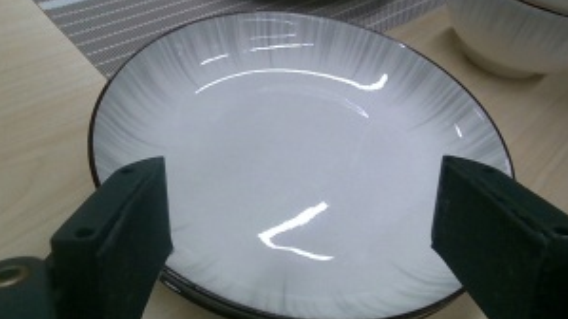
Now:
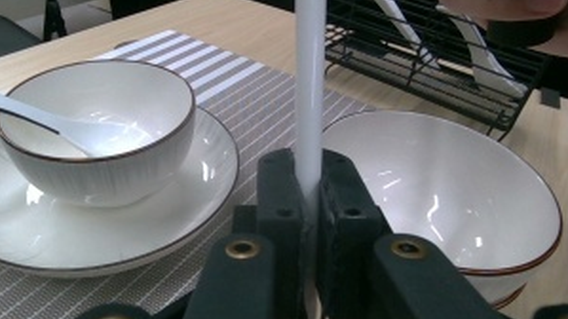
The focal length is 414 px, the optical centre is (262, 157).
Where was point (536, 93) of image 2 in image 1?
out of view
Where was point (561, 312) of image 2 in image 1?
on the gripper
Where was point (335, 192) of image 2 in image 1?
on the gripper
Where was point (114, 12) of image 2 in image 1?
out of view
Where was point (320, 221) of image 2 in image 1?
on the gripper
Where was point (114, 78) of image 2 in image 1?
out of view
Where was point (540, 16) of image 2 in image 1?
out of view
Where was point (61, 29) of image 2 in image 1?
out of view
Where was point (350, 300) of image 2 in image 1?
on the gripper
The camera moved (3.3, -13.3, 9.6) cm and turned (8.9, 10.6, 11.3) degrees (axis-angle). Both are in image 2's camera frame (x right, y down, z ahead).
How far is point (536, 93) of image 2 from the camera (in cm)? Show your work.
In image 1: out of view, so can't triangulate
Depth ≈ 49.1 cm
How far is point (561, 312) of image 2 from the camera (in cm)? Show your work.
In image 1: it moves with the camera, so can't triangulate
Depth ≈ 5.8 cm
